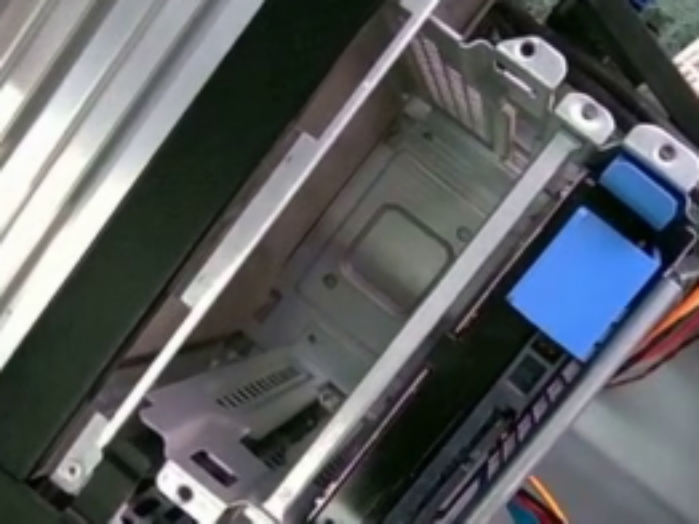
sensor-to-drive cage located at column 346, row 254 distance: 34 centimeters
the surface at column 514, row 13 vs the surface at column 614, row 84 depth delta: 4 centimeters
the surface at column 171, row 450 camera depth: 19 centimeters
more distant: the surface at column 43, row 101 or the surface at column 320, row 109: The surface at column 43, row 101
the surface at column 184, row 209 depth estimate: 17 centimeters
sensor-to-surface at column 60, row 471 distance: 19 centimeters
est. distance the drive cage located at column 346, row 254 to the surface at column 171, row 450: 16 centimeters
